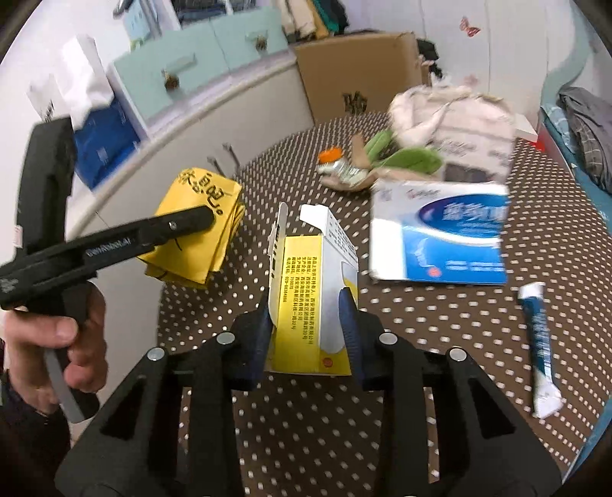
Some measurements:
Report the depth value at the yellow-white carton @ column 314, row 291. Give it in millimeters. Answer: 108 mm
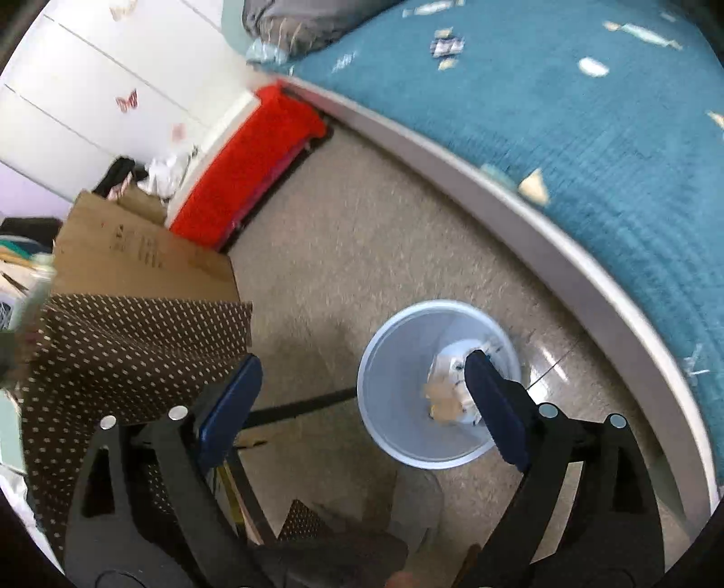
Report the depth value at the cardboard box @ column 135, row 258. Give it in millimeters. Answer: 739 mm
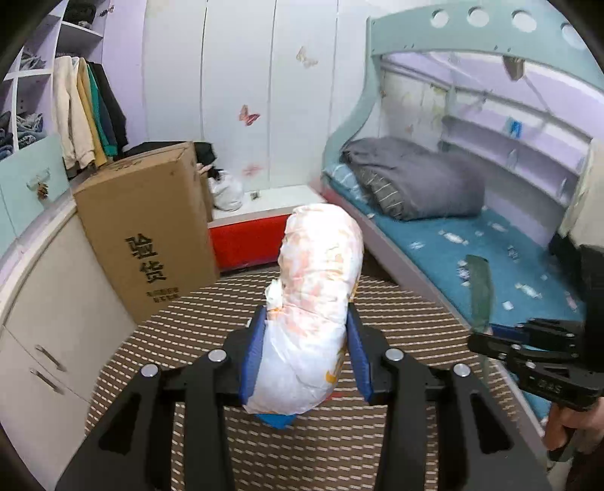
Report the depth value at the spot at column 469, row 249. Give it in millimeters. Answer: 953 mm
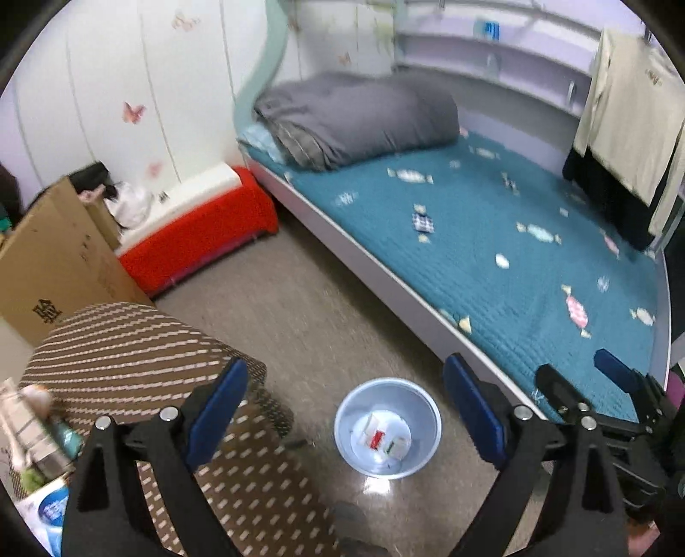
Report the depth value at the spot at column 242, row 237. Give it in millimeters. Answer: 1239 mm
